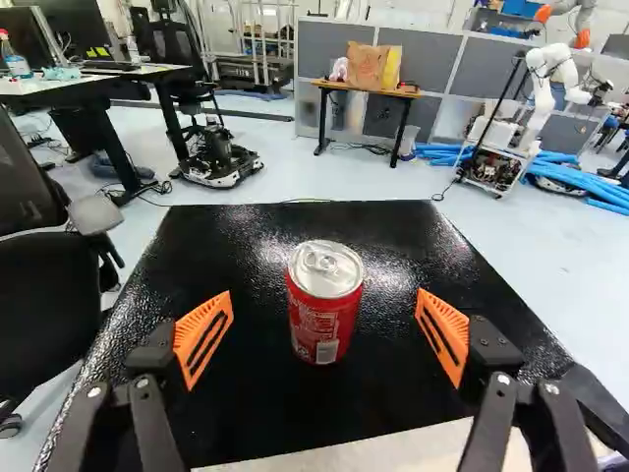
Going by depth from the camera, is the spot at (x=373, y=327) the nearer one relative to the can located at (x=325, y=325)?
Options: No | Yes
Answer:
No
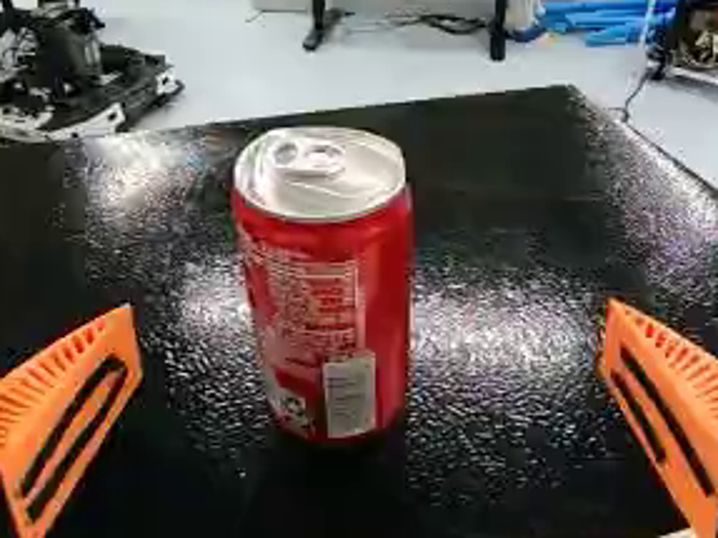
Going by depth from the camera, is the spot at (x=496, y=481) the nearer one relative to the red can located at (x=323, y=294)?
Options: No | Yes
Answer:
No
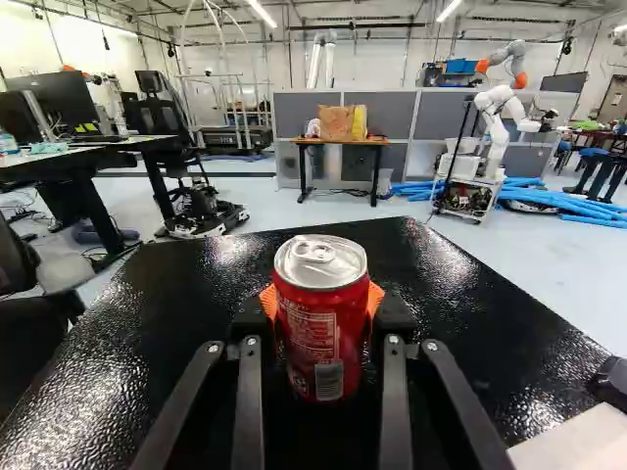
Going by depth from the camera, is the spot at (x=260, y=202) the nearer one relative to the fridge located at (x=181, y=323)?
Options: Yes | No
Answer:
No
